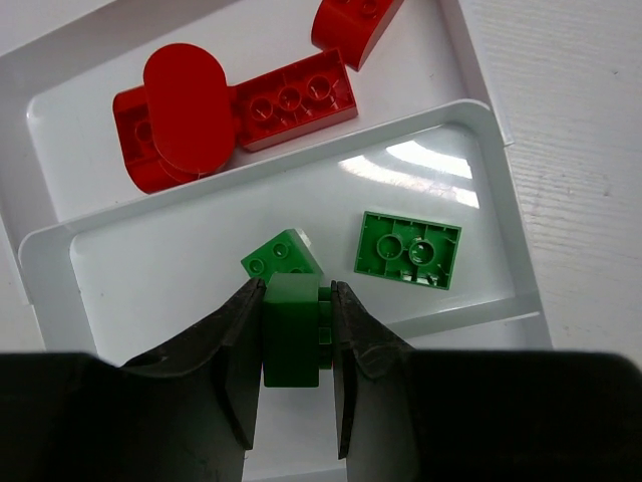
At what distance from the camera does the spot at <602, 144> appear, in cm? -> 20.0
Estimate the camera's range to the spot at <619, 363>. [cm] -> 3.4
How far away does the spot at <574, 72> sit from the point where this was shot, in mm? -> 201
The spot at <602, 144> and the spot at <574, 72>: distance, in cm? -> 3.9
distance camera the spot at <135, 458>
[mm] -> 47
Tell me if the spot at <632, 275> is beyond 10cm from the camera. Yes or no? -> Yes
